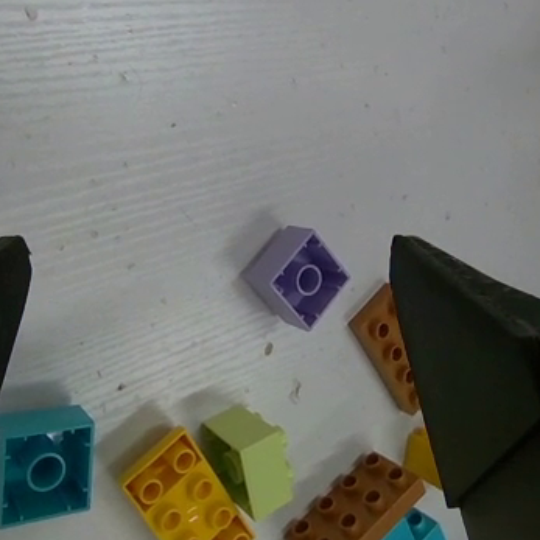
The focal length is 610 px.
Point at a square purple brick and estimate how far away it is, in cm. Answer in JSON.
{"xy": [294, 274], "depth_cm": 25.6}
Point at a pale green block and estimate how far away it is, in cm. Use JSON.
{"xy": [243, 445], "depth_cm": 23.8}
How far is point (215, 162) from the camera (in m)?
0.26
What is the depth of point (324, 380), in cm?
29.2
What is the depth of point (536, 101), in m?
0.37
